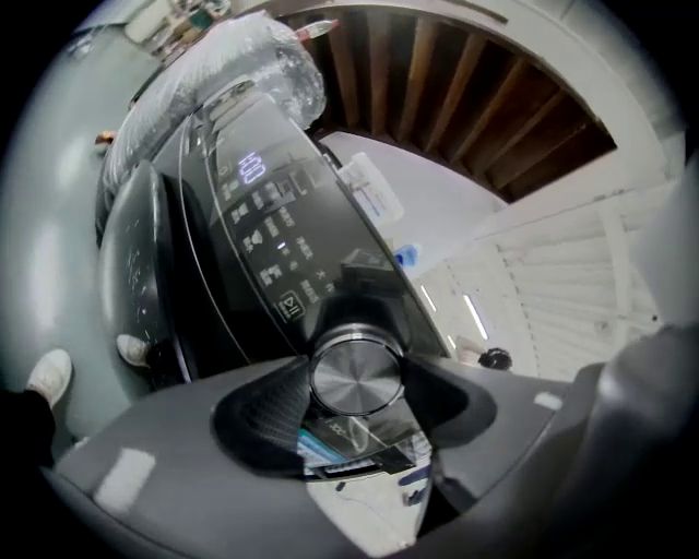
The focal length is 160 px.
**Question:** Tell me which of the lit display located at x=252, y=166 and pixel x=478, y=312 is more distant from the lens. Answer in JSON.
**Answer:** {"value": "pixel x=478, y=312"}

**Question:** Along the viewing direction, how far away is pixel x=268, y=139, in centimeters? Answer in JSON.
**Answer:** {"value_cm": 11.1}

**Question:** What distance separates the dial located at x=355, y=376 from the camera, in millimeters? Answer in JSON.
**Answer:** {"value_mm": 97}

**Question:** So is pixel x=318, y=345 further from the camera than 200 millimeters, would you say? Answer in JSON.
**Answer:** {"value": false}

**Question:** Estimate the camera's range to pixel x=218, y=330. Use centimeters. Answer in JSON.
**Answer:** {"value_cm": 11.1}

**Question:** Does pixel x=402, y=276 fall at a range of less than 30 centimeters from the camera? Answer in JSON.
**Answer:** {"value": true}

